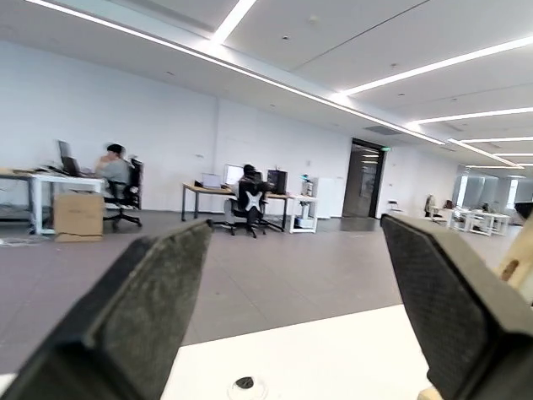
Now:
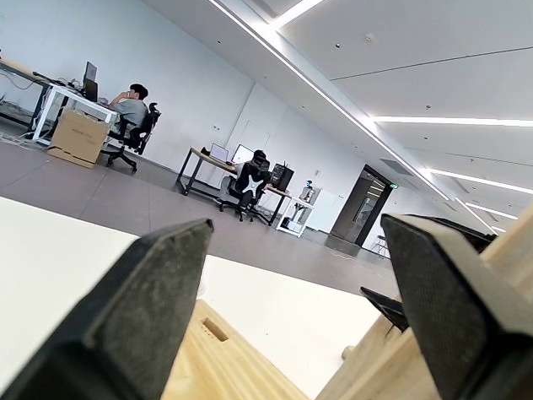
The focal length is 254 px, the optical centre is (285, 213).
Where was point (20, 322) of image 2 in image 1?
out of view
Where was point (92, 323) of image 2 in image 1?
on the gripper
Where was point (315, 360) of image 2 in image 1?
out of view
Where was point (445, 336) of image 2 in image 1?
on the gripper
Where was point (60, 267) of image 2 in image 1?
out of view
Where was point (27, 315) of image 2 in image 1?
out of view
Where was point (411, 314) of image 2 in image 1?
on the gripper
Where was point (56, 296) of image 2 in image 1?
out of view
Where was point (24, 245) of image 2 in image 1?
out of view
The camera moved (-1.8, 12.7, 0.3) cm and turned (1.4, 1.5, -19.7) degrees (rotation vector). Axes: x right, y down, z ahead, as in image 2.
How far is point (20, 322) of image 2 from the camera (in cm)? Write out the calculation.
In image 1: out of view, so can't triangulate
Depth by eye ≈ 21.3 cm
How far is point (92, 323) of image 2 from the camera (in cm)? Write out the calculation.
In image 1: it moves with the camera, so can't triangulate
Depth by eye ≈ 4.5 cm
